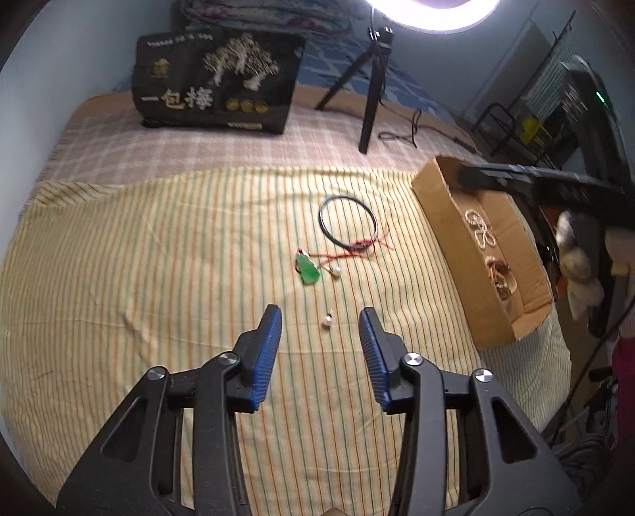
Query: how far away is point 183,282 from the camera in this shot
A rough figure will do. Reply in plain English.
Result: The depth is 0.19 m.
Query: Range to point 452,162? A rough figure will do. Reply in plain English.
Result: 0.31 m or so.
Query: Could you work out the distance between point 232,89 and point 164,206? A rough figure will do. Reply in plain English.
Result: Somewhere around 0.17 m.
Query: Judging from the image, how far is point 428,442 from point 455,254? A rough figure will do. Reply in plain English.
Result: I get 0.27 m.
Query: Guess how far point 232,89 is from the lens. A rough figure will do. Reply in plain English.
Result: 0.25 m from the camera.
Query: If I'm looking through this camera, how far away is point 455,254? A rough figure will do. Reply in plain English.
Result: Close to 0.27 m.
Query: Less than 0.08 m between the lens and point 428,442?
Result: Yes
Query: Can you measure point 307,101 to point 183,282? A rough figure will do. Reply in plain English.
Result: ~0.38 m
